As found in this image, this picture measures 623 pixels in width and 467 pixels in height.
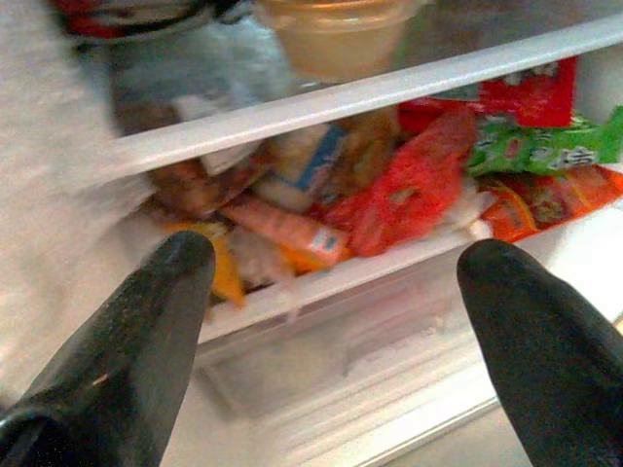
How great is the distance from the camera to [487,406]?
63.0 cm

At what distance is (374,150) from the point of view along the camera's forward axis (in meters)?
0.437

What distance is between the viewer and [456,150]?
41.8cm

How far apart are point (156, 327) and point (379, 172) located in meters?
0.394

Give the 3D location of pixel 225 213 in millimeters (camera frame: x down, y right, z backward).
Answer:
(-20, -94, -417)

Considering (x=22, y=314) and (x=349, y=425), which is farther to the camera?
(x=349, y=425)

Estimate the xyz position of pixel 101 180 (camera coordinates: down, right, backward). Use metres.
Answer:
(-0.031, -0.126, -0.234)

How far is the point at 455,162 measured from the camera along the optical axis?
420 mm

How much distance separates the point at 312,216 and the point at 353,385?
1.077 ft

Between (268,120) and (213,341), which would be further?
(213,341)

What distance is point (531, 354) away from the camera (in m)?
0.073

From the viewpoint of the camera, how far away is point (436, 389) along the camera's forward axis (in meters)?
0.633

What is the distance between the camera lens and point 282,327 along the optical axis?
0.486 meters

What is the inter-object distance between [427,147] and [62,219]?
1.095 feet

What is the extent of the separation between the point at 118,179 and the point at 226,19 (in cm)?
25.7

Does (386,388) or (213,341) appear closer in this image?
(213,341)

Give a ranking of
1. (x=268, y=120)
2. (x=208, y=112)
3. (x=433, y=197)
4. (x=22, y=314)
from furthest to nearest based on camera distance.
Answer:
(x=433, y=197), (x=208, y=112), (x=268, y=120), (x=22, y=314)

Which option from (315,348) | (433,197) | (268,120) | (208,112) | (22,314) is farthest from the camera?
(315,348)

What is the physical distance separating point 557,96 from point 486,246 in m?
0.392

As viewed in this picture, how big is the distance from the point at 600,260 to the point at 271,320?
1.562 ft

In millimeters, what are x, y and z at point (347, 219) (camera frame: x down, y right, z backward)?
(-15, 37, -451)

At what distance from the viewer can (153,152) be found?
9.73 inches

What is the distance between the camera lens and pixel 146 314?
0.067 metres
